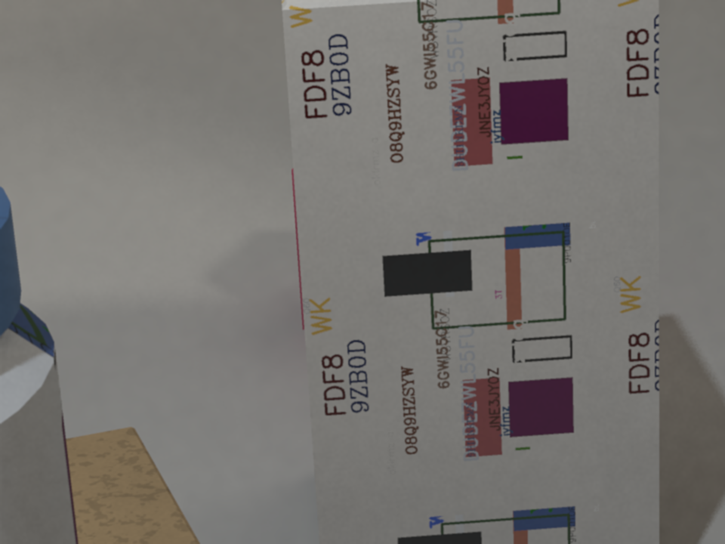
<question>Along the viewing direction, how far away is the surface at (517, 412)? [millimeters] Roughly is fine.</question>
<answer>328 mm.</answer>
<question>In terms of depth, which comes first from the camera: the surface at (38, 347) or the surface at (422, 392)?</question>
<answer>The surface at (38, 347).</answer>
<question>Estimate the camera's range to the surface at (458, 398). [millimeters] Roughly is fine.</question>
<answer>327 mm.</answer>
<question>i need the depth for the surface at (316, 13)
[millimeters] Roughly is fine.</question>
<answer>302 mm.</answer>
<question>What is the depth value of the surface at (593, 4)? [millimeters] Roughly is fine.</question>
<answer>304 mm.</answer>
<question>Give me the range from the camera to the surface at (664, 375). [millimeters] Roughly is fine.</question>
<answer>450 mm.</answer>
